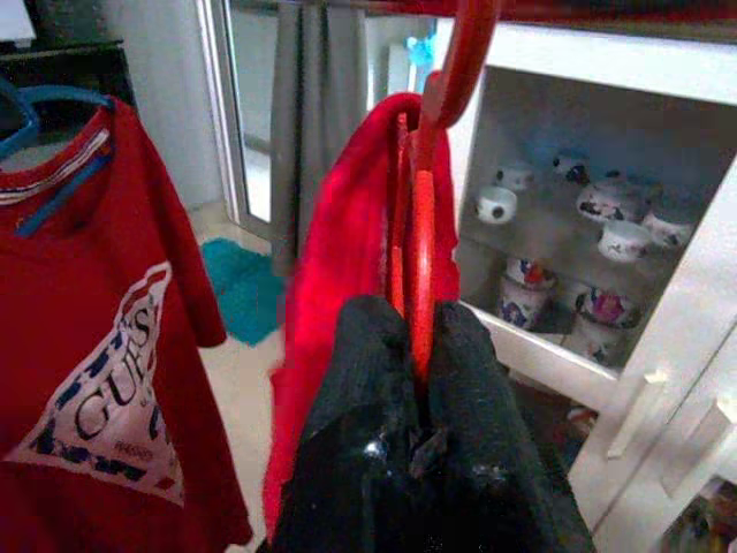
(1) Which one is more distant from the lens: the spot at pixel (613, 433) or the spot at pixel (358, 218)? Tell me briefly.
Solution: I'd go with the spot at pixel (613, 433).
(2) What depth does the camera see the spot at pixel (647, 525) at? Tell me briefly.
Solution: Approximately 59.7 cm.
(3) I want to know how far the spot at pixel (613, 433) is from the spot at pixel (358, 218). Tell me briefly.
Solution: approx 56.7 cm
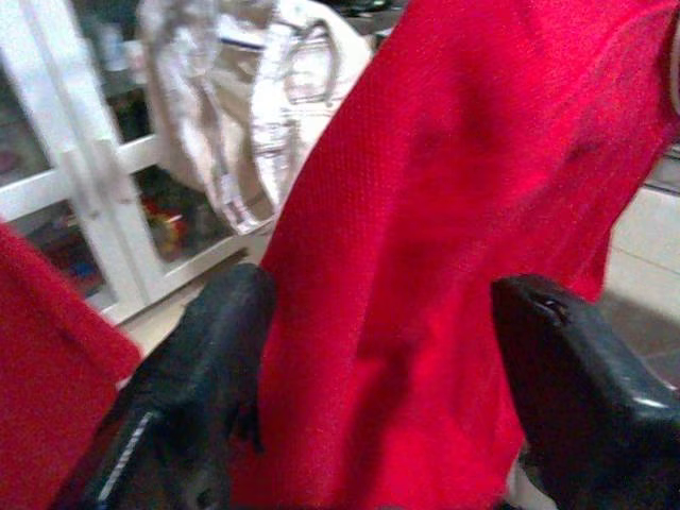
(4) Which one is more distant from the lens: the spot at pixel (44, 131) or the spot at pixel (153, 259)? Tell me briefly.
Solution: I'd go with the spot at pixel (153, 259).
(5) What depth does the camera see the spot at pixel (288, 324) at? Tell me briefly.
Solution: Approximately 9.9 cm.
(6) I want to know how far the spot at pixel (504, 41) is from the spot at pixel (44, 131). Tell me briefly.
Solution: approx 92.1 cm
